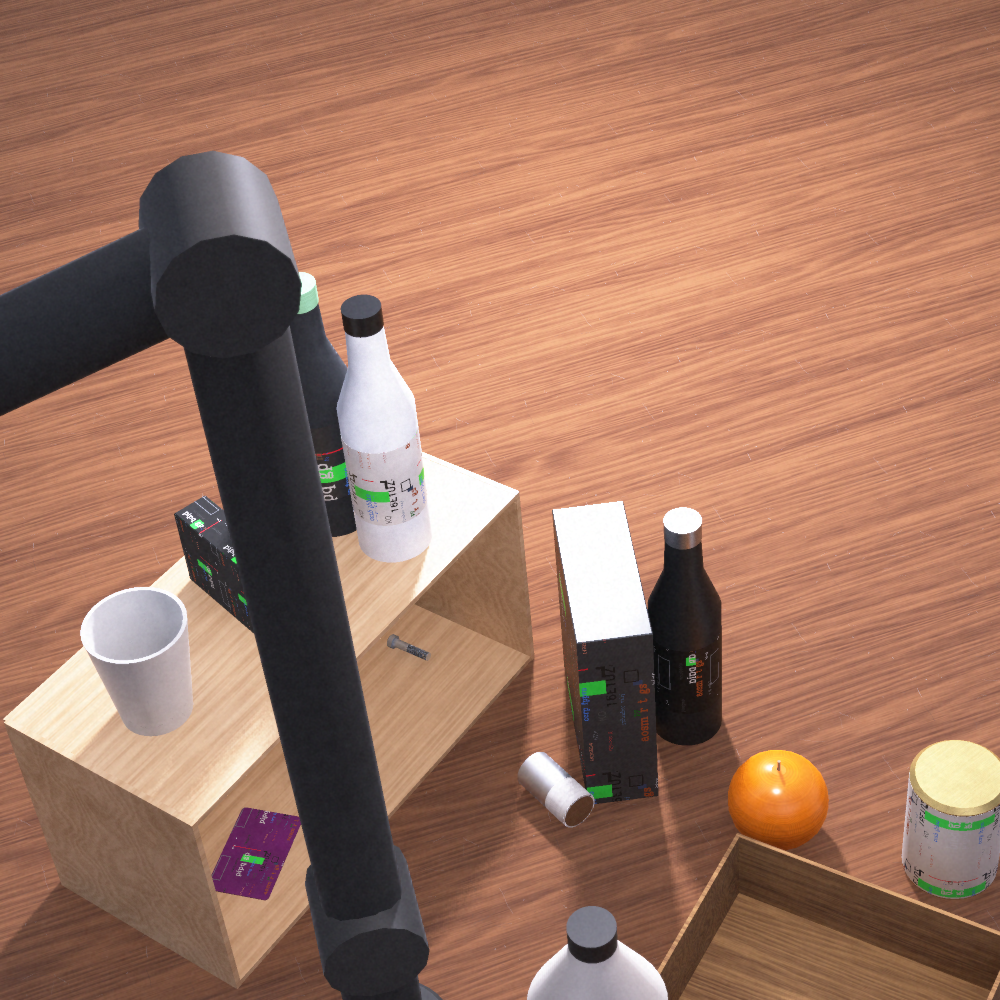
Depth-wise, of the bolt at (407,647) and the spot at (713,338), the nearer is the bolt at (407,647).
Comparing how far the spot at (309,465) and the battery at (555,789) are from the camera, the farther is the battery at (555,789).
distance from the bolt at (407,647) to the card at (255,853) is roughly 0.25 m
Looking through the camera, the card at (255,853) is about 1.65 m away.
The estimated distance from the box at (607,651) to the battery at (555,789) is 0.16 m.
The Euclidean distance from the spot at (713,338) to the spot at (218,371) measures 1.15 m.
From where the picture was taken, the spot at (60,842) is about 1.59 m away.
